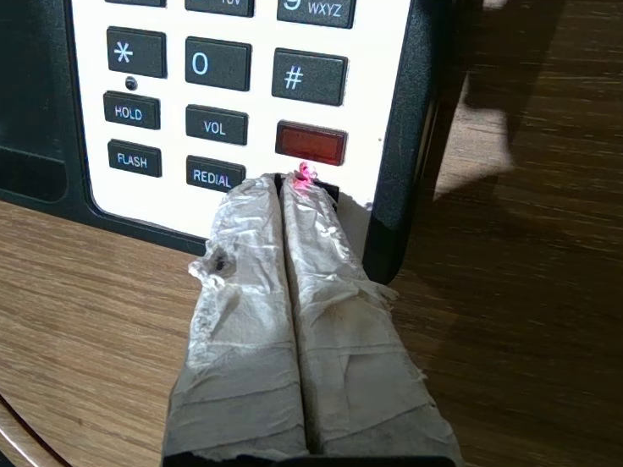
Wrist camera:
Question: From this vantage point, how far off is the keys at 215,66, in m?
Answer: Around 0.115 m.

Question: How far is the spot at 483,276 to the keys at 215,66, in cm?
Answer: Somewhere around 9.0 cm.

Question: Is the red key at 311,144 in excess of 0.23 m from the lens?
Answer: no

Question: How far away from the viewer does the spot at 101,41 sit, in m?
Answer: The spot at 101,41 sits about 0.121 m away.

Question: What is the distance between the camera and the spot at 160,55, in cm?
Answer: The camera is 11.7 cm from the spot at 160,55.

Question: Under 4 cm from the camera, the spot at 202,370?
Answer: no

